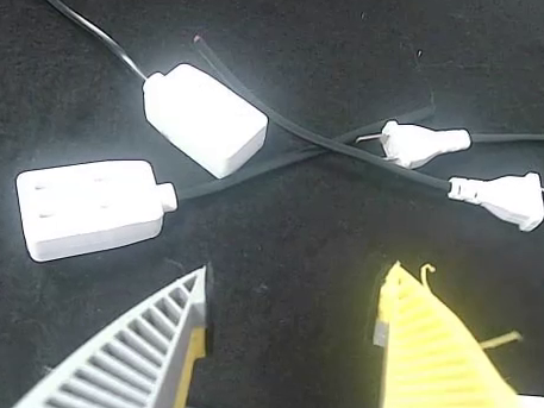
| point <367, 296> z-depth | 21.0 cm |
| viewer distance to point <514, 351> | 20.8 cm |
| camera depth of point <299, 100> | 25.4 cm |
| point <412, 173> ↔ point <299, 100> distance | 6.3 cm |
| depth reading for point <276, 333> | 19.8 cm |
